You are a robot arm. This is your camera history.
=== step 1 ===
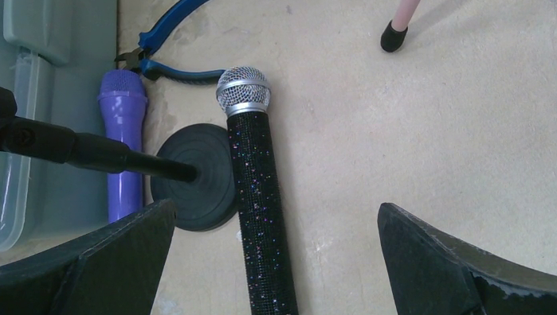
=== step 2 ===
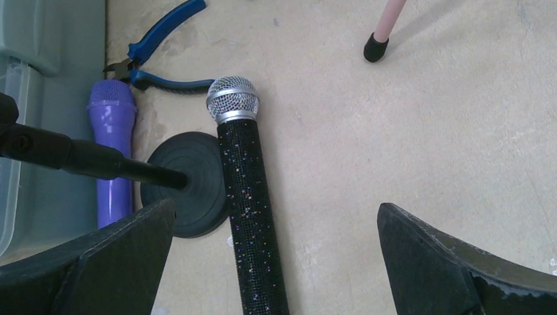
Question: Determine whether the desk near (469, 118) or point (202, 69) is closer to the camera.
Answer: the desk near (469, 118)

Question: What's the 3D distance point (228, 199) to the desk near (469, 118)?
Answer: around 0.224 m

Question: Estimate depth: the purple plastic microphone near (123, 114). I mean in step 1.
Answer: around 0.363 m

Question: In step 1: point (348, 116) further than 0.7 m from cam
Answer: no

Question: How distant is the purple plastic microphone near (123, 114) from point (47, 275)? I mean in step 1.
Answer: around 0.319 m

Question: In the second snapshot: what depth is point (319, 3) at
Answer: around 0.362 m

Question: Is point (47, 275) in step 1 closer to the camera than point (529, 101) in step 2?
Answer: yes

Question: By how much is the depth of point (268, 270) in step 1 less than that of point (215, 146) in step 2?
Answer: 0.066 m

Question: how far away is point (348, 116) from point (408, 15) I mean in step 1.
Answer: around 0.099 m

